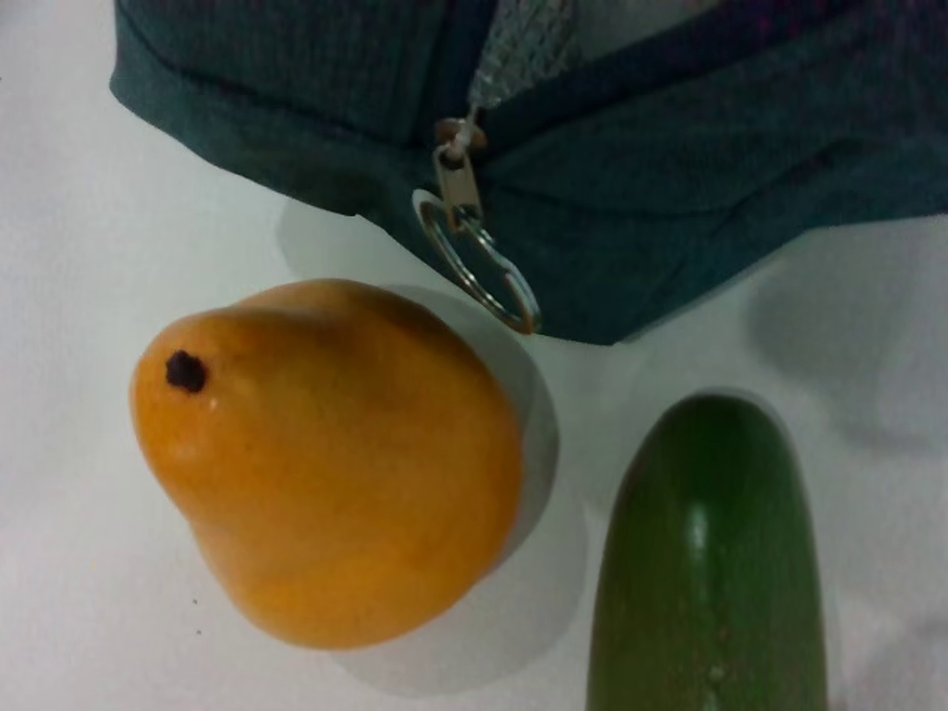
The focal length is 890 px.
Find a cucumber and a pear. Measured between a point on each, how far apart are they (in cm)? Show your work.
Cucumber: pixel (711, 565), depth ≈ 16.6 cm
Pear: pixel (335, 459), depth ≈ 15.3 cm
Gap in the image plane ≈ 7.0 cm
Depth gap = 16.6 - 15.3 = 1.3 cm
Distance = sqrt(gap in the image plane^2 + depth gap^2) = sqrt(7.0^2 + 1.3^2) = 7.1 cm
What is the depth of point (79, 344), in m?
0.239
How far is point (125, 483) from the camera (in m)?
0.231
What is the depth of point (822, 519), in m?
0.220
